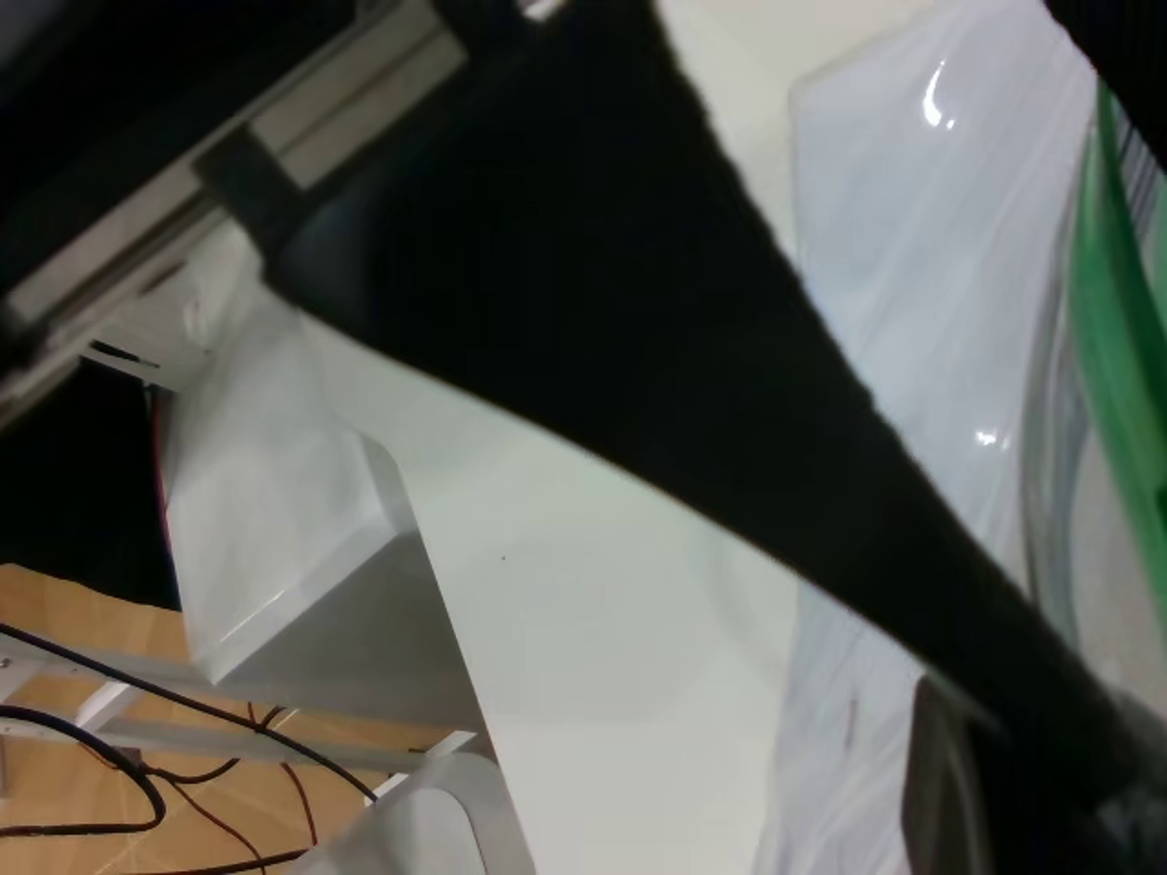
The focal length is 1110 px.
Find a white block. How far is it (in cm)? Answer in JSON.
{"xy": [294, 529], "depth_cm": 102.1}
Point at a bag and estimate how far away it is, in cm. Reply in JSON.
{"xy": [949, 274], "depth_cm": 34.2}
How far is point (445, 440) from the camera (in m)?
0.46
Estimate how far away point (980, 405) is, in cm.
32.5
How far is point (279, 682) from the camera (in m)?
1.12
